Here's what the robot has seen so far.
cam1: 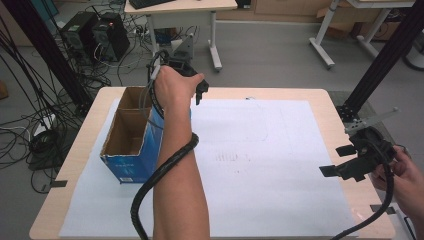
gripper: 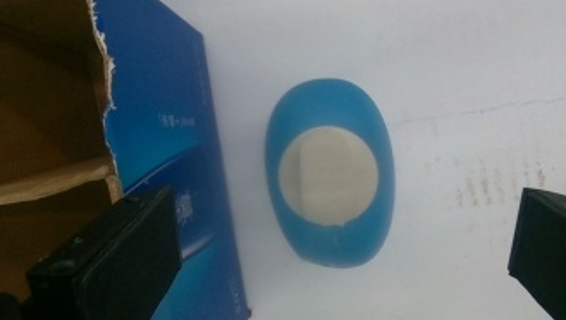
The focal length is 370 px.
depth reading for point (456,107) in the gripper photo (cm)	29.8
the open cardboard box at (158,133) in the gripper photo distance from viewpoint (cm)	20.4
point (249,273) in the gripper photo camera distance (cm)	32.9
